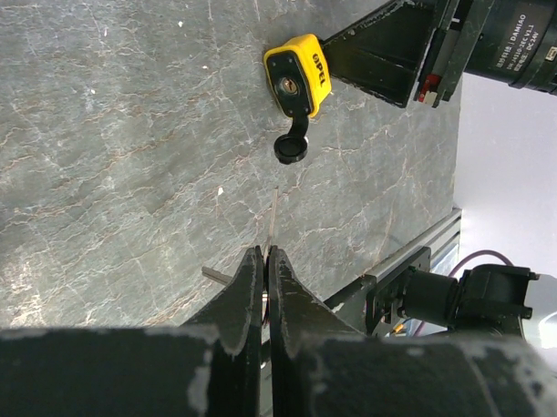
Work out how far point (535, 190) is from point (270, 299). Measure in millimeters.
718 millimeters.
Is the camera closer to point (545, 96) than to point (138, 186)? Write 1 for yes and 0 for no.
0
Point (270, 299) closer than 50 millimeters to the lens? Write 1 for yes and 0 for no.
0
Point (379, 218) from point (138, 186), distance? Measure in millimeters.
312 millimeters.
